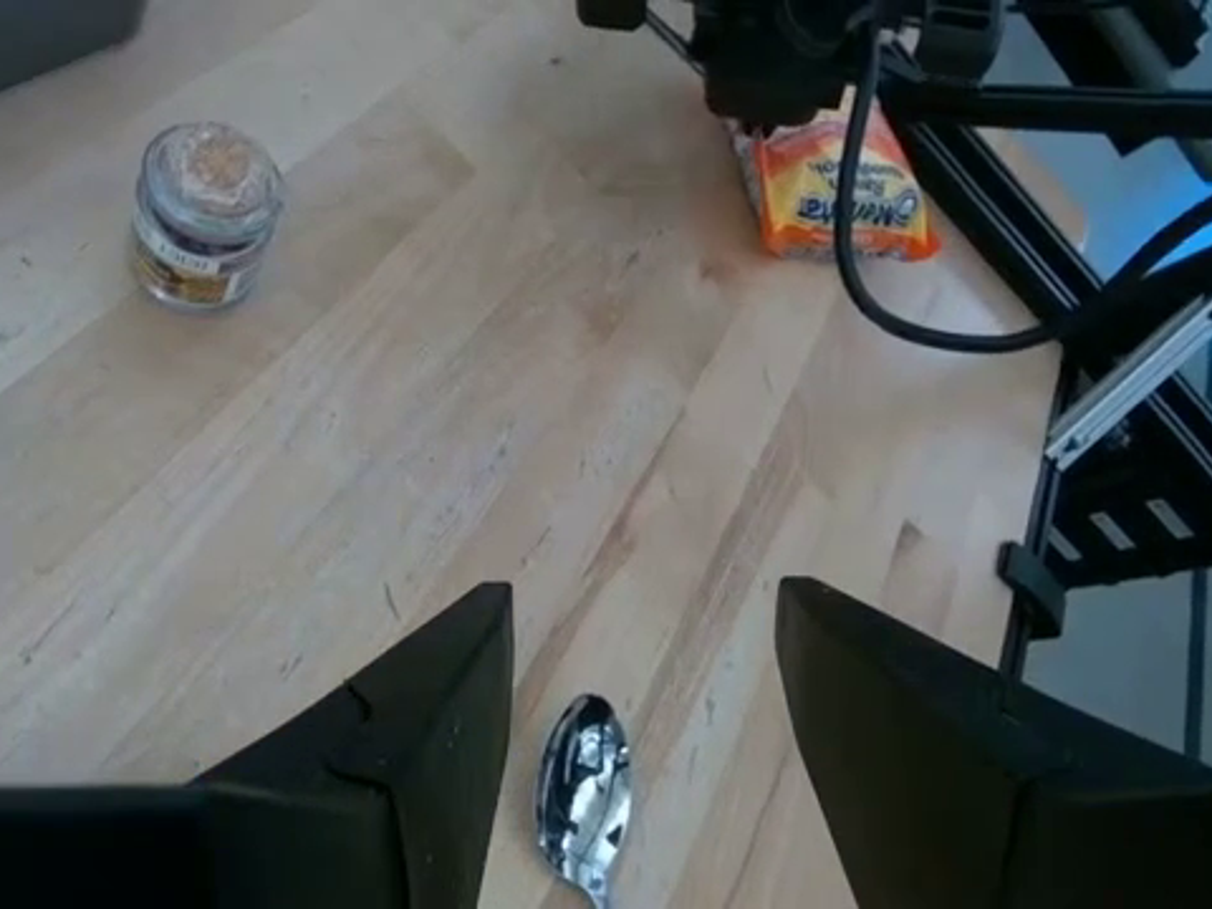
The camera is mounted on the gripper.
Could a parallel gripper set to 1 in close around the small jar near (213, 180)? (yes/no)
No
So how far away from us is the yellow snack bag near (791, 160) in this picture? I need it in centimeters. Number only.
43
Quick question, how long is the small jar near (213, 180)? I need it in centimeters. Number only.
6
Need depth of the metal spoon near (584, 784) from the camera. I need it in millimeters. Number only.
270
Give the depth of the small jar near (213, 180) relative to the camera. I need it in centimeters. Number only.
23
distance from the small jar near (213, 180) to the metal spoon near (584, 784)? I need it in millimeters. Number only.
219
